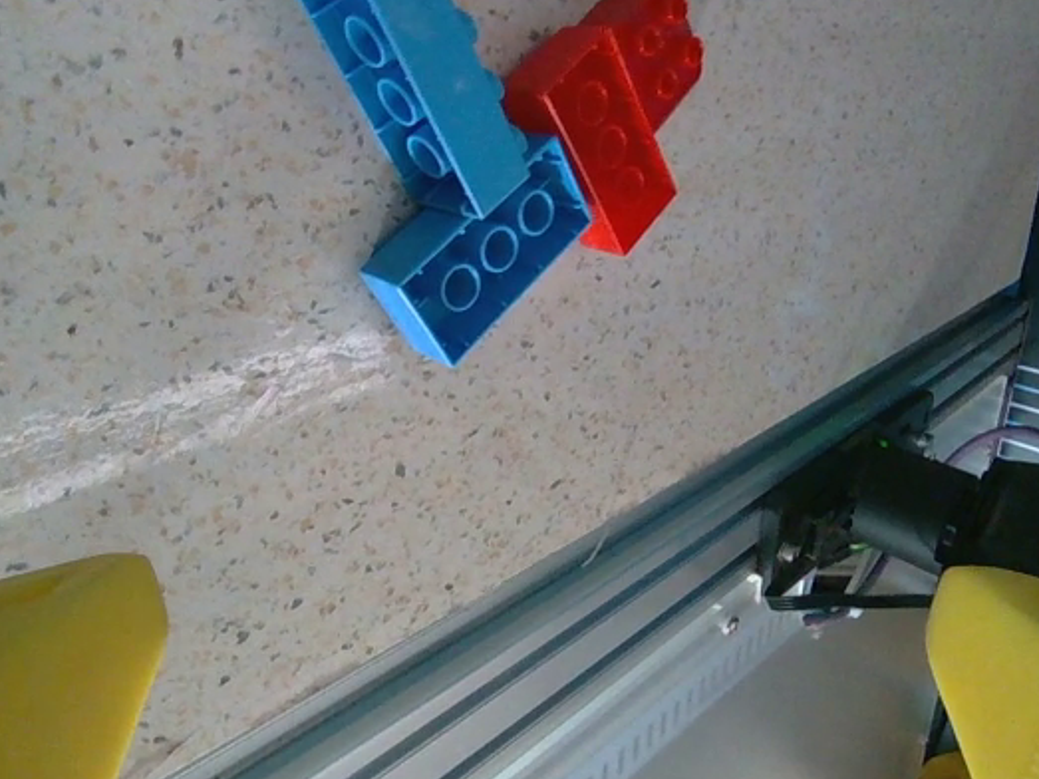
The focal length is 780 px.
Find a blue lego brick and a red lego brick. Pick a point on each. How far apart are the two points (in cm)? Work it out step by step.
Blue lego brick: pixel (380, 6), depth ≈ 16.2 cm
Red lego brick: pixel (569, 90), depth ≈ 21.6 cm
Gap across the image ≈ 4.2 cm
Depth gap = 21.6 - 16.2 = 5.4 cm
Total distance = √(gap across the image² + depth gap²) = √(4.2² + 5.4²) = 6.8 cm
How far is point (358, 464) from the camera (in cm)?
22.7
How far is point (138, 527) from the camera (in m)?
0.186
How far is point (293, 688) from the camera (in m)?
0.230
